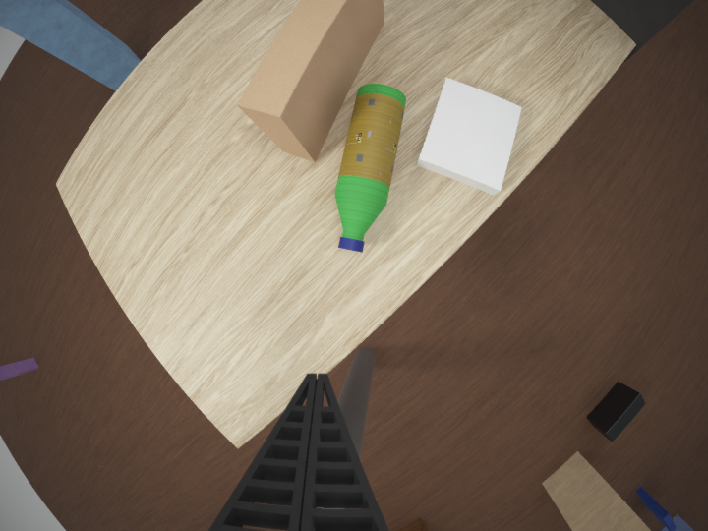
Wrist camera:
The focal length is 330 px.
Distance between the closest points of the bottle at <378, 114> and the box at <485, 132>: 2.8 cm
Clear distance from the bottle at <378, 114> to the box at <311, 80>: 2.2 cm
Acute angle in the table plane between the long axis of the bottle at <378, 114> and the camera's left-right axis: 79°
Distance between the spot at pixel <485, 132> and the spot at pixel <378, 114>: 14.2 cm
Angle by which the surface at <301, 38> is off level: 0°
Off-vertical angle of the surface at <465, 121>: 90°
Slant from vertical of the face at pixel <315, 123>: 0°
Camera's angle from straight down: 6°
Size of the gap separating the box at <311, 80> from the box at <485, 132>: 12.2 cm
